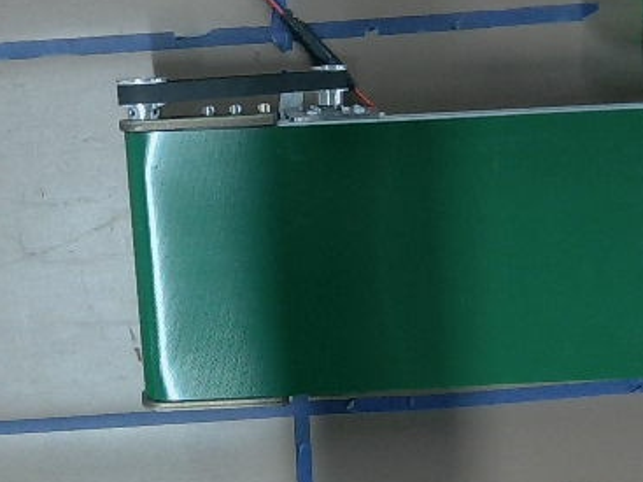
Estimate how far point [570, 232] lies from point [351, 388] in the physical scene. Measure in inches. 5.6 in
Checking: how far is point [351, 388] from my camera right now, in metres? 0.451 m
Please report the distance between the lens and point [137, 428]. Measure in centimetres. 52.7 cm
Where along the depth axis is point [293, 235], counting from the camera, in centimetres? 42.8 cm
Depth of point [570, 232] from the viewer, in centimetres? 44.3 cm
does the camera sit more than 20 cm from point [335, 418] yes
